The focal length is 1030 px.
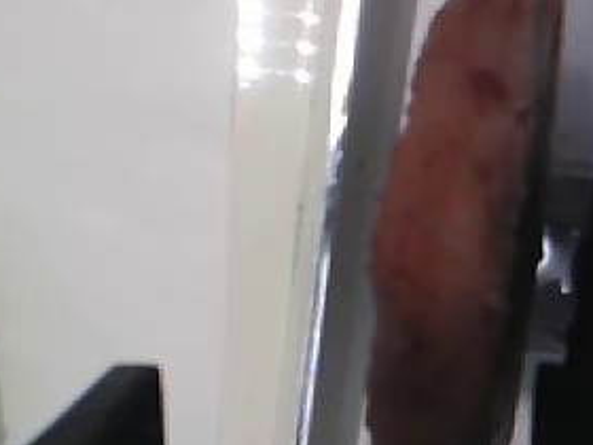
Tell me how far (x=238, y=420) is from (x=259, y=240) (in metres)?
0.040

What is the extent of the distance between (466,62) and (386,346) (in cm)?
3.5

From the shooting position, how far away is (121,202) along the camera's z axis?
0.213 meters

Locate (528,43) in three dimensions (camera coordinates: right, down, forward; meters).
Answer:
(0.028, -0.022, 0.125)

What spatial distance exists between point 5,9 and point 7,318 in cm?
6.5

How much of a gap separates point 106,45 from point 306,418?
0.086 m

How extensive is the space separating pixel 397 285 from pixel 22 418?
14.0 cm

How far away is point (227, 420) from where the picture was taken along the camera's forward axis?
0.724ft

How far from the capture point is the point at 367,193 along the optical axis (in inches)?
8.00

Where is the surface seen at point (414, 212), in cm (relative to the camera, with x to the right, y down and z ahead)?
(1.3, -0.1, 11.6)

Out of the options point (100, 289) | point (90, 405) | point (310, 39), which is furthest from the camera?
point (100, 289)

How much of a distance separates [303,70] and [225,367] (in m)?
0.065

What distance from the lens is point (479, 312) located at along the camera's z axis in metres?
0.113

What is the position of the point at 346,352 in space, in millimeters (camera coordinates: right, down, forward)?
(10, 27, 210)

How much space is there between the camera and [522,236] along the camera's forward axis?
0.420 feet

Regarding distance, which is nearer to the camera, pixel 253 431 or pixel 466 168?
pixel 466 168

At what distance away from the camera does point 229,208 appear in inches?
8.24

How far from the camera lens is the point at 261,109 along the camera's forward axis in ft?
0.666

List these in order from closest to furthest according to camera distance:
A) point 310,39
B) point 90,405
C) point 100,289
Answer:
point 90,405 < point 310,39 < point 100,289

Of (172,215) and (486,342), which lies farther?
(172,215)

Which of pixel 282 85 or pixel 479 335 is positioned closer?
pixel 479 335

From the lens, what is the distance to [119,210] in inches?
8.42

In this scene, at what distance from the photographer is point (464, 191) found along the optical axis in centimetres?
11.5
